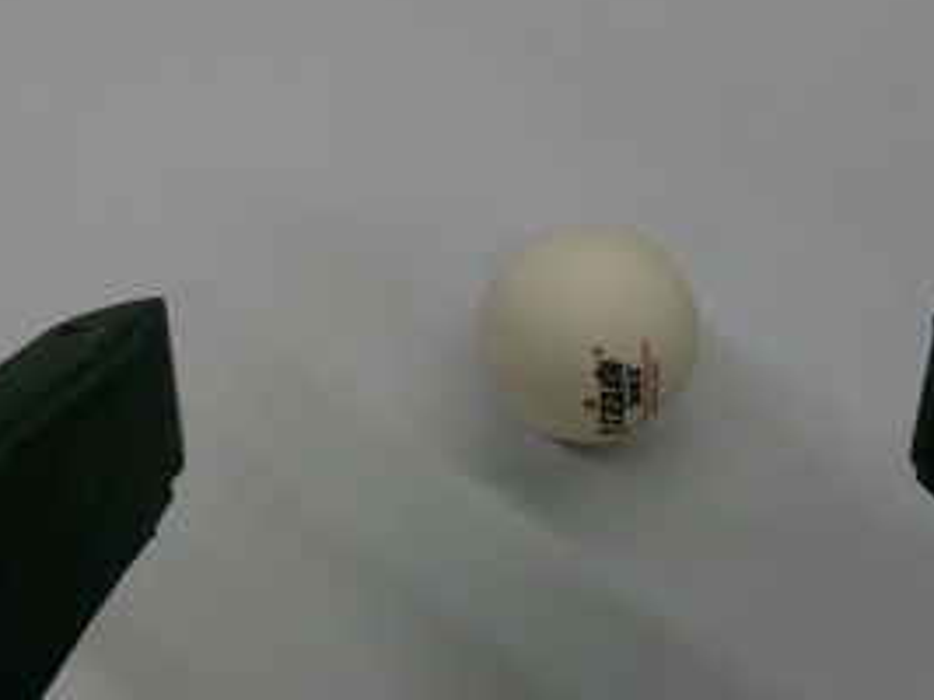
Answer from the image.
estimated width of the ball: 3.8 centimeters
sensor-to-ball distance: 12.4 centimeters
